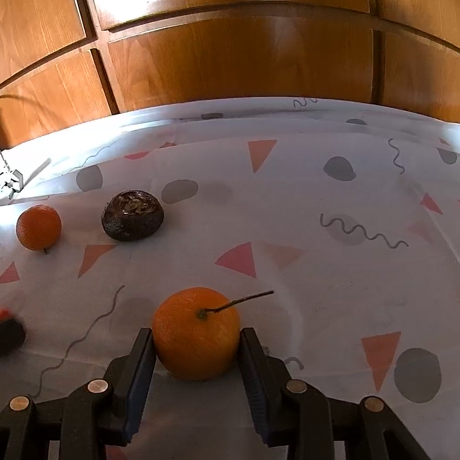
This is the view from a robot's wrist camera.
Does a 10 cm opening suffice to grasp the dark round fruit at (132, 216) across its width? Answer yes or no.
yes
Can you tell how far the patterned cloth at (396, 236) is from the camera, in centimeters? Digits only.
14.7
